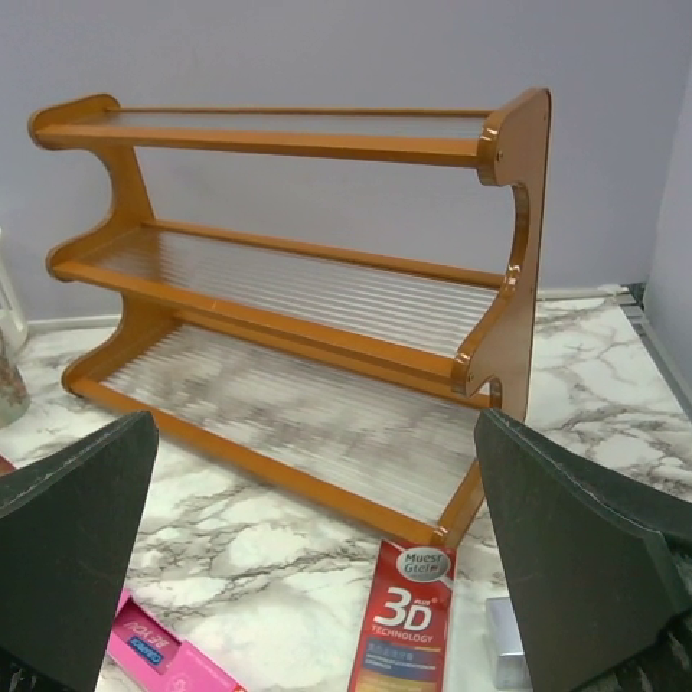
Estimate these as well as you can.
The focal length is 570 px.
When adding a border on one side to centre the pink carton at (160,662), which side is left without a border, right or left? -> right
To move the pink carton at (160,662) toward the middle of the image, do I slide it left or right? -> right
